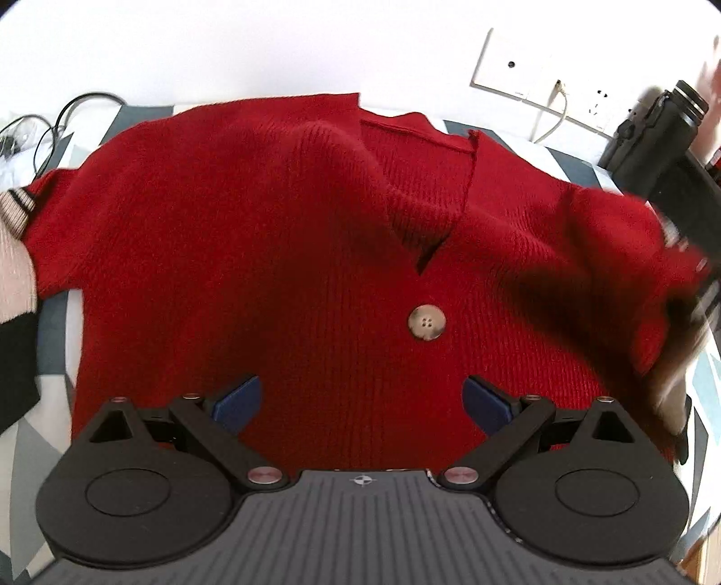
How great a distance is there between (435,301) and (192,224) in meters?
0.18

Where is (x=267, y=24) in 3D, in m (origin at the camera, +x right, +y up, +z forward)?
(-0.115, 0.330, 0.295)

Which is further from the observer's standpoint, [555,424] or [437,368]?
[437,368]

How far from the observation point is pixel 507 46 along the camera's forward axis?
0.31 meters

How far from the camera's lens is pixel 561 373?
0.20 metres

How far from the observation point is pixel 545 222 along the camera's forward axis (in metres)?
0.28

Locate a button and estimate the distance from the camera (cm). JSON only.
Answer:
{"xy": [426, 323], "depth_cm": 20.7}

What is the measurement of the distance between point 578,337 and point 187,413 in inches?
10.21

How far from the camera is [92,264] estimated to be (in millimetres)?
191

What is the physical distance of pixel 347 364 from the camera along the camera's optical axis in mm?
186

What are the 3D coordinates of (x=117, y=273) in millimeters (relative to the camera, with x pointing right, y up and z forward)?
(-176, 14, 192)

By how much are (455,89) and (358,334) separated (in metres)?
0.38

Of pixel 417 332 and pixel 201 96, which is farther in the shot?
pixel 201 96

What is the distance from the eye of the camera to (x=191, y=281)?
19.8cm

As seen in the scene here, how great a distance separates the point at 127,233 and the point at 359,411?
21.6 cm

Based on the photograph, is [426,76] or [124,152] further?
[426,76]

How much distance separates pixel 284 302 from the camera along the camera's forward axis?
19.4cm

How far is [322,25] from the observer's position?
305mm

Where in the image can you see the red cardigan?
(253,252)
